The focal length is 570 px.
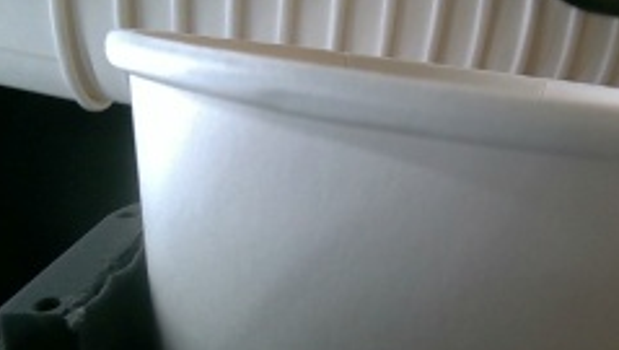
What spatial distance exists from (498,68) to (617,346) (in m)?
0.122

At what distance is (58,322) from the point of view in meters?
0.066

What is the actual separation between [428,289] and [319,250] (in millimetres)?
11

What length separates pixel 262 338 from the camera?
0.061 m

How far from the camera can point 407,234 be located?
5.1 cm

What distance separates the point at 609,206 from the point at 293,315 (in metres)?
0.032

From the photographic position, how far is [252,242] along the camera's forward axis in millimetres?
57

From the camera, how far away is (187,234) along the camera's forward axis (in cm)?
6.3

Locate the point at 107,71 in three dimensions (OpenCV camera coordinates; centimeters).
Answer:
(-5.8, -3.0, 17.2)

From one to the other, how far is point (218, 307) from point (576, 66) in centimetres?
14.3

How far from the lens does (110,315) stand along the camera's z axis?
0.236ft

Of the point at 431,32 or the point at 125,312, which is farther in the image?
the point at 431,32

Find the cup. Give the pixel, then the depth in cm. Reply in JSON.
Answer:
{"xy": [444, 299], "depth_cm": 5.2}

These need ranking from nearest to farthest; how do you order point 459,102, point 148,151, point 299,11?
1. point 459,102
2. point 148,151
3. point 299,11

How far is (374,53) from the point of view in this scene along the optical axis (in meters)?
0.162

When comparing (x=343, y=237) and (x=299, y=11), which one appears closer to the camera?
(x=343, y=237)

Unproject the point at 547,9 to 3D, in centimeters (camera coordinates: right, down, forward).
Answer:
(6.9, -4.8, 15.7)

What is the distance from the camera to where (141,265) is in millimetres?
79
